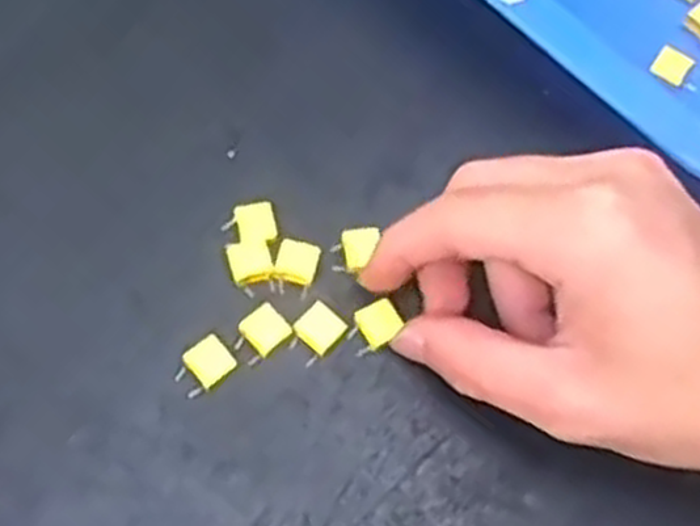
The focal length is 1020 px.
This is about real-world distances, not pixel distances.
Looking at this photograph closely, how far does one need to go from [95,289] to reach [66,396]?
37mm

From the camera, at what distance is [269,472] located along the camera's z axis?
31.2 centimetres

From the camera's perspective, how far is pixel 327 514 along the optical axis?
1.010 feet

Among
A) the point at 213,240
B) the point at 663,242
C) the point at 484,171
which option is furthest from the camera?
the point at 213,240

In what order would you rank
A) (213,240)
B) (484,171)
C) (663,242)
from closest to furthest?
(663,242) < (484,171) < (213,240)

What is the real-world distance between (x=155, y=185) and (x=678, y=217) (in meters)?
0.172

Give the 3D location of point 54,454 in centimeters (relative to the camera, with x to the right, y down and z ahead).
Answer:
(-9.1, 5.9, 31.1)

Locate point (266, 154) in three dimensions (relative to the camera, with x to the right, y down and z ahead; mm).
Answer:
(-29, -38, 355)

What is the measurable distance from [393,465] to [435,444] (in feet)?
0.049

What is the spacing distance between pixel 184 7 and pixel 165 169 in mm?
70

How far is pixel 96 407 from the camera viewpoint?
0.317 metres

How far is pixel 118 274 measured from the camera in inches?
13.17

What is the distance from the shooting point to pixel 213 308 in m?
0.330

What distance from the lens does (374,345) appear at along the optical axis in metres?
0.330

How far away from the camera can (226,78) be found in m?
0.368

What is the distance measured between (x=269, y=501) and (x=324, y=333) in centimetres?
5.6

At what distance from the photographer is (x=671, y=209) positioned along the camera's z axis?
0.916 feet

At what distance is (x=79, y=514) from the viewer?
0.304 meters

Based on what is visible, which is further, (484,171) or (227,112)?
(227,112)

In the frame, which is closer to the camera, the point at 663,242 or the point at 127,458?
the point at 663,242

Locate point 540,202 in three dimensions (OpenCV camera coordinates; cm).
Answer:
(5.2, -1.7, 28.1)

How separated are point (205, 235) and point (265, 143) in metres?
0.041

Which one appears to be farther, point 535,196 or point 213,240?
point 213,240
